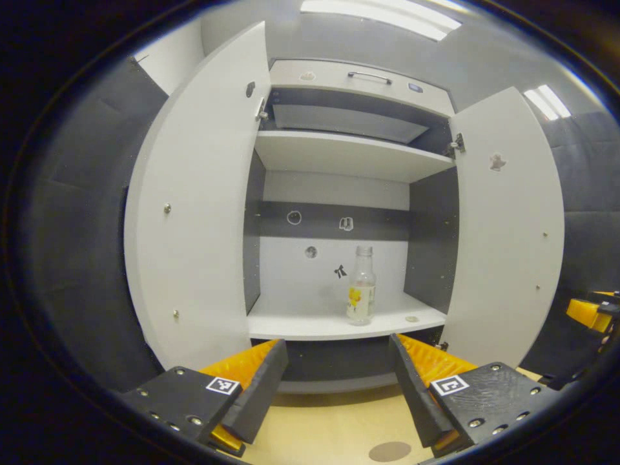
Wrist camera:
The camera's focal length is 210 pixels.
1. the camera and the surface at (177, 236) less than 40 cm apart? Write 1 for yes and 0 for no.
1
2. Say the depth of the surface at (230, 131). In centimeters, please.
It's about 23.4 cm away.
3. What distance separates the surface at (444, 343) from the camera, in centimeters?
Maybe 36.9 cm.
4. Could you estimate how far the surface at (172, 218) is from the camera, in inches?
Maybe 5.7 in.
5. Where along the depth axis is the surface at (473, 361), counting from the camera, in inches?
I'd say 9.9 in.
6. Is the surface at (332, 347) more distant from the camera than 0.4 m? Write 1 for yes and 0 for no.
1
